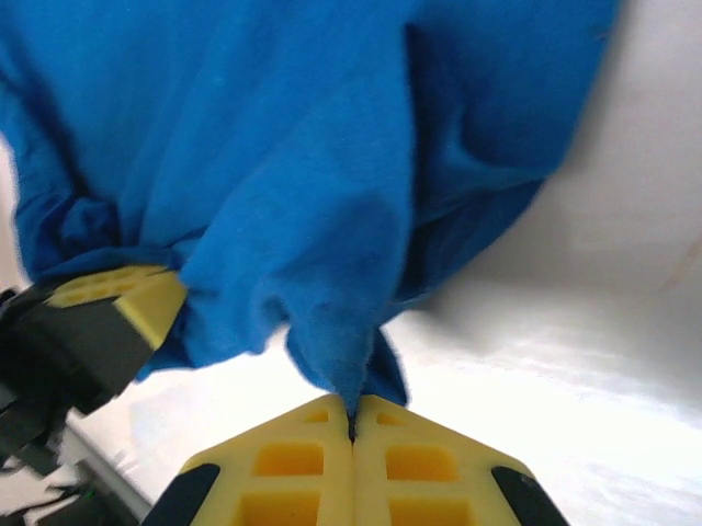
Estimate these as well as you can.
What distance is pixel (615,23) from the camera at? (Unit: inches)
Around 3.6 inches.
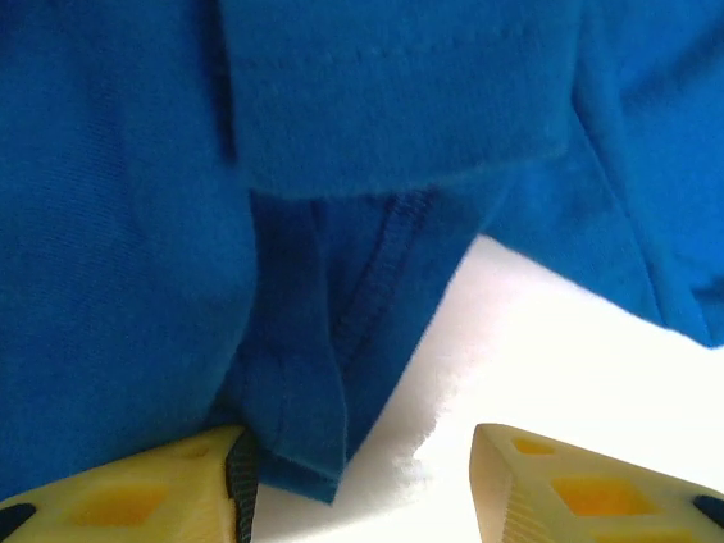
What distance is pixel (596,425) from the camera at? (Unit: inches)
Around 4.8 inches.
